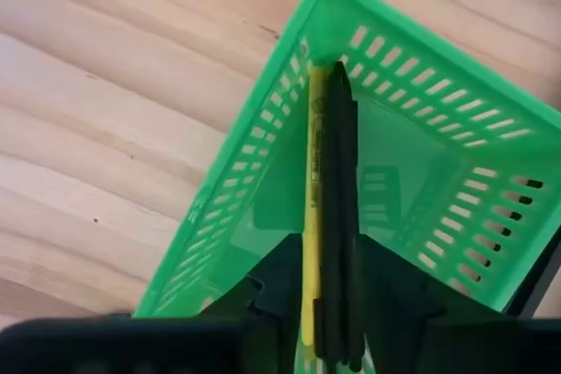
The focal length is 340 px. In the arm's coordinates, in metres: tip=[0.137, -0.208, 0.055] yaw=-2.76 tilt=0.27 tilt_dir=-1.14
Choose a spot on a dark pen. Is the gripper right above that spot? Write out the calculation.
Dark pen: pixel (341, 187)
Spot straight below the gripper: (324, 229)
Gap right in the picture: about 0.007 m
Gap up in the picture: about 0.017 m
Picture right, in the arm's axes = (cos(yaw), sin(yaw)) = (cos(-2.76), sin(-2.76)) = (-0.928, -0.372)
Picture up, in the arm's axes = (-sin(yaw), cos(yaw)) = (0.372, -0.928)
Move = gap right * picture right + gap up * picture up = 0.007 * (-0.928, -0.372) + 0.017 * (0.372, -0.928) = (0.000, -0.018) m
Target = tip + move = (0.137, -0.208) + (0.000, -0.018) = (0.137, -0.226) m
Distance to move = sqrt(0.000^2 + (-0.018)^2) = 0.018 m
Lined up (within 0.02 m)? 0.018 < 0.02, so yes
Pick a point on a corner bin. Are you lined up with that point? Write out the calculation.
Corner bin: pixel (551, 134)
Spot straight below the gripper: (324, 229)
Gap right in the picture: about 0.079 m
Gap up in the picture: about 0.037 m
Picture right, in the arm's axes = (cos(yaw), sin(yaw)) = (cos(-2.76), sin(-2.76)) = (-0.928, -0.372)
Picture up, in the arm's axes = (-sin(yaw), cos(yaw)) = (0.372, -0.928)
Move = gap right * picture right + gap up * picture up = 0.079 * (-0.928, -0.372) + 0.037 * (0.372, -0.928) = (-0.060, -0.064) m
Target = tip + move = (0.137, -0.208) + (-0.060, -0.064) = (0.077, -0.272) m
Distance to move = sqrt((-0.060)^2 + (-0.064)^2) = 0.088 m
Lined up (within 0.02 m)? 0.088 >= 0.02, so no
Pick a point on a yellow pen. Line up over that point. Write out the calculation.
Yellow pen: pixel (312, 187)
Spot straight below the gripper: (324, 229)
Gap right in the picture: about -0.005 m
Gap up in the picture: about 0.016 m
Picture right, in the arm's axes = (cos(yaw), sin(yaw)) = (cos(-2.76), sin(-2.76)) = (-0.928, -0.372)
Picture up, in the arm's axes = (-sin(yaw), cos(yaw)) = (0.372, -0.928)
Move = gap right * picture right + gap up * picture up = -0.005 * (-0.928, -0.372) + 0.016 * (0.372, -0.928) = (0.011, -0.013) m
Target = tip + move = (0.137, -0.208) + (0.011, -0.013) = (0.148, -0.221) m
Distance to move = sqrt(0.011^2 + (-0.013)^2) = 0.017 m
Lined up to begin with (within 0.02 m)? 0.017 < 0.02, so yes
